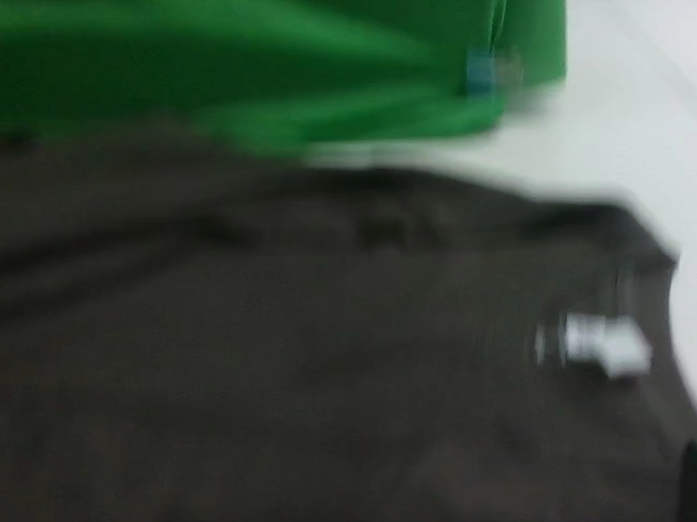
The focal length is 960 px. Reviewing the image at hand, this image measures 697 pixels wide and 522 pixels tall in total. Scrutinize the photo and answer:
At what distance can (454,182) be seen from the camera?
0.570m

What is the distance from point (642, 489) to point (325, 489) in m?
0.116

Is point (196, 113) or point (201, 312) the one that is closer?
point (201, 312)

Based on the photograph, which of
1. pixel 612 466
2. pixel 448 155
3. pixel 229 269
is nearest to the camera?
pixel 612 466

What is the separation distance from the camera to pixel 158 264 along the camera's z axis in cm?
49.0

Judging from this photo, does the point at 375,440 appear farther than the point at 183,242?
No

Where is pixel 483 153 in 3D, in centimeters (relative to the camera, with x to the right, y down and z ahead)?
(8.9, -7.1, 63.2)

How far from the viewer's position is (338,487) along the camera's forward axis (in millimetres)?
354

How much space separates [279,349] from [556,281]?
148 mm

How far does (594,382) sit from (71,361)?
21.6 centimetres

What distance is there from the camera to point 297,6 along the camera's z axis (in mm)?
630

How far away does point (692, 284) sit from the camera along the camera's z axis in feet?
1.603

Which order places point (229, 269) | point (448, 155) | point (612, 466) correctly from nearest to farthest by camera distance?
point (612, 466) → point (229, 269) → point (448, 155)

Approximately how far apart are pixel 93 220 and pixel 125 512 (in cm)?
23.3

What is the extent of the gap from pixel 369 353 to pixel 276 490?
0.093 meters

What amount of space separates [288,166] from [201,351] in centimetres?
20.2

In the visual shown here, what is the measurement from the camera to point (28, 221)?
0.540 metres

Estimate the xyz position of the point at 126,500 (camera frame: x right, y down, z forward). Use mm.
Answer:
(-75, 81, 342)

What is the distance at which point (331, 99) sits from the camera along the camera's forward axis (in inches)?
25.72

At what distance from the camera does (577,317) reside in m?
0.453

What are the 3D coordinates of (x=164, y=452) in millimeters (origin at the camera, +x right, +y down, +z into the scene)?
(-66, 70, 365)

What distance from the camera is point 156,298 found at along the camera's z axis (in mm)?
457
